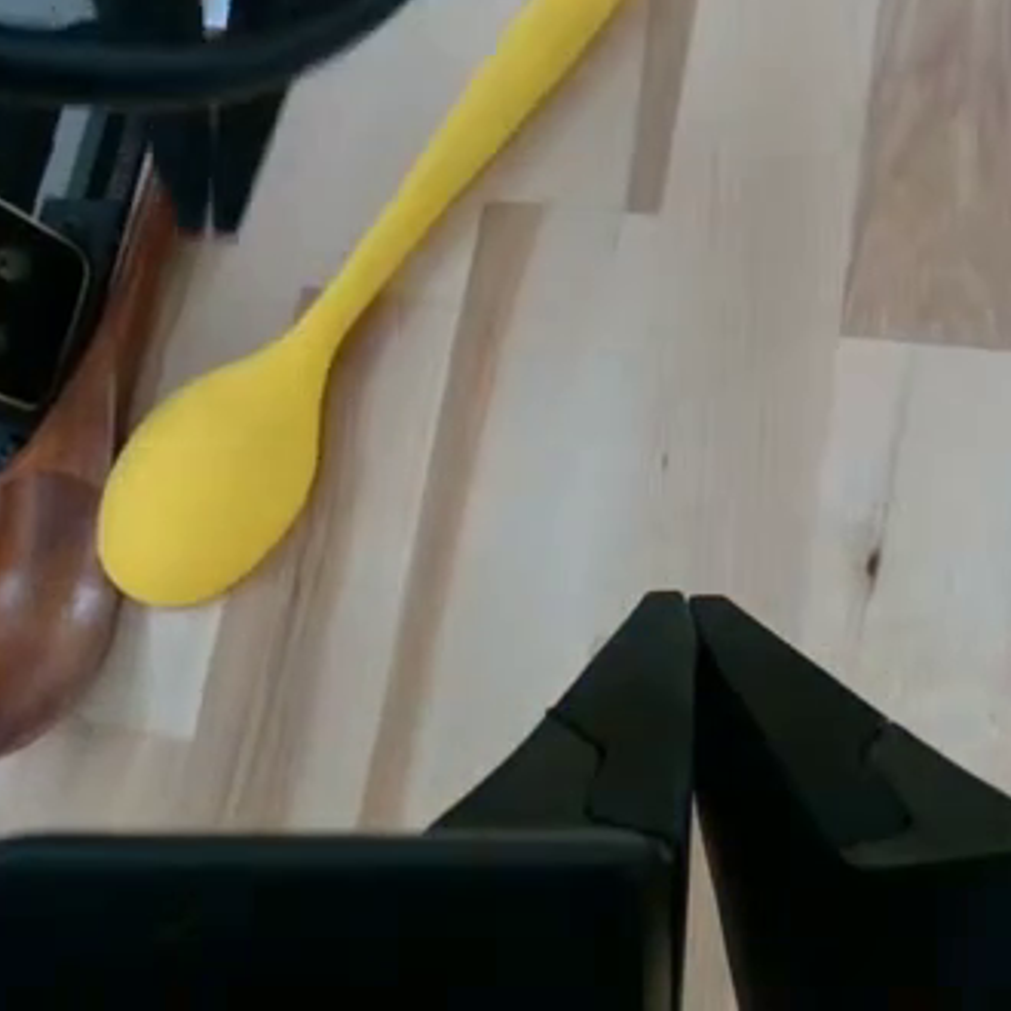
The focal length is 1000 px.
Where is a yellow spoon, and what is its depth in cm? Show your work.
Position in the image: (209, 485)
Endpoints: (121, 586), (621, 2)
Size in pixels = √((621 - 121)² + (586 - 2)²) = 769 px
True size ≈ 18.4 cm
Distance from the camera = focal length × true size / size in pixels = 1000 × 18.4 / 769 = 23.9 cm
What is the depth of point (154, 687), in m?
0.231
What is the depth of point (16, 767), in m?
0.234
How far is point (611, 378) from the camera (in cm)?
22.6
